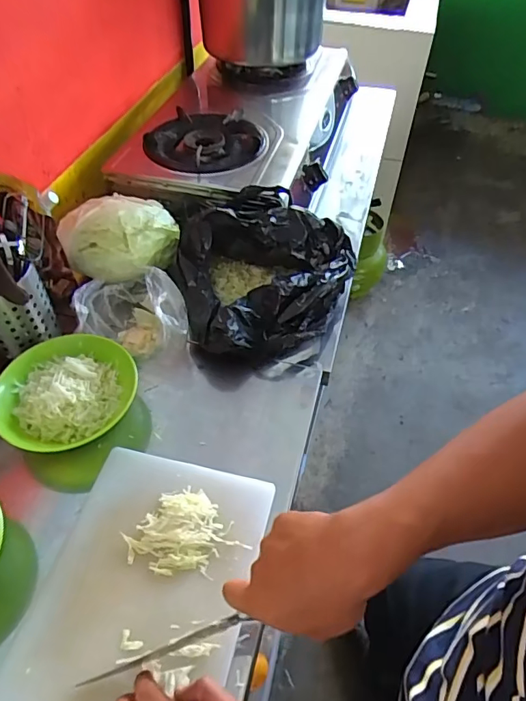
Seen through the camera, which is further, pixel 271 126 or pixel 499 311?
pixel 499 311

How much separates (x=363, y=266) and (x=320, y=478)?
0.777 m

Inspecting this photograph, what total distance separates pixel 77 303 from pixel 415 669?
574 millimetres

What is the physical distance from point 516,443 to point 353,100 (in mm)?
1036

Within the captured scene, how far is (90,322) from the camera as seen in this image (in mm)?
692

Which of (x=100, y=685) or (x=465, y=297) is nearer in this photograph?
(x=100, y=685)

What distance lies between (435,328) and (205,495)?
142.6cm

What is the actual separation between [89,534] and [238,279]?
1.391 ft

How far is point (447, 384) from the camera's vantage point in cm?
164.5

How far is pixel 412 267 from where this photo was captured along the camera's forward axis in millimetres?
1985

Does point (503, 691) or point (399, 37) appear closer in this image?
point (503, 691)

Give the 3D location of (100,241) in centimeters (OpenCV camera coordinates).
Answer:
(-23.6, -15.8, 71.5)

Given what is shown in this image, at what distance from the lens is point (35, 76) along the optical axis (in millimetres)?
712

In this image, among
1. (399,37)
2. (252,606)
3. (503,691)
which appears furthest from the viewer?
(399,37)

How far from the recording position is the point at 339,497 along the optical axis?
138.9 centimetres

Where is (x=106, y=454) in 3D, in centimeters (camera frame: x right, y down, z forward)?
(-19.9, 13.3, 62.7)

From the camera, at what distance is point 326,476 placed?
1.427 meters

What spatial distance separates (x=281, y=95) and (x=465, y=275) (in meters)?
1.209

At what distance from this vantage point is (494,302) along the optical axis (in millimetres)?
1855

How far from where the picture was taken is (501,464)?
35.1 centimetres

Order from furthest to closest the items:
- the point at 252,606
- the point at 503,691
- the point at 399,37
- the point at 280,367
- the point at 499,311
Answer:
1. the point at 499,311
2. the point at 399,37
3. the point at 280,367
4. the point at 252,606
5. the point at 503,691

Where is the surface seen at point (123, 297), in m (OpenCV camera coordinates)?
(-0.206, -0.078, 0.726)

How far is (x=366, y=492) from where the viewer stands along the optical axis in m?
1.411
